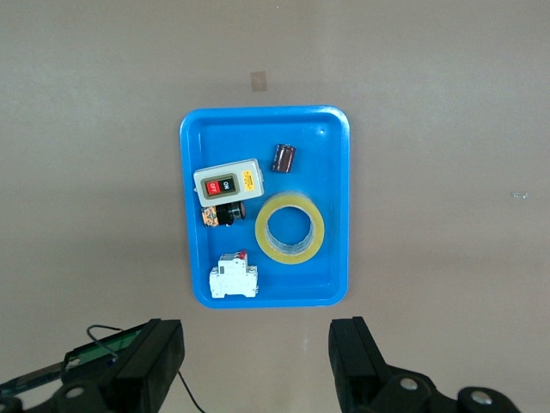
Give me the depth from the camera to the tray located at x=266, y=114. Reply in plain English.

Depth: 50.8 centimetres.

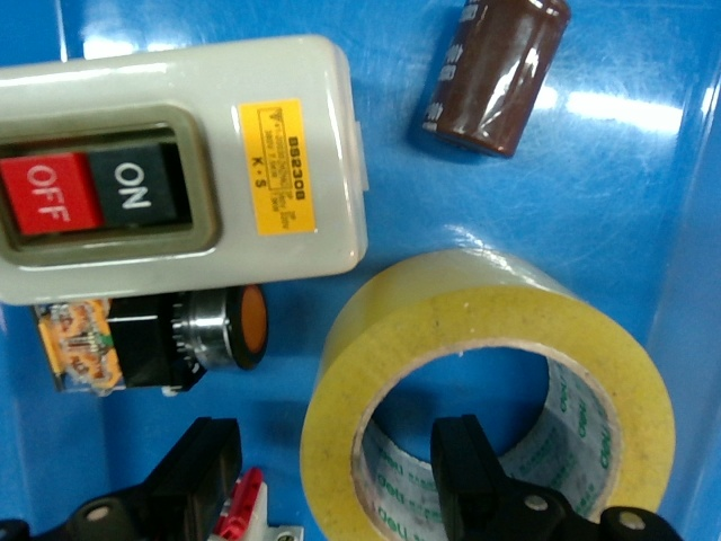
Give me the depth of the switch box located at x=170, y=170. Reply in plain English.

Depth: 9.9 centimetres.

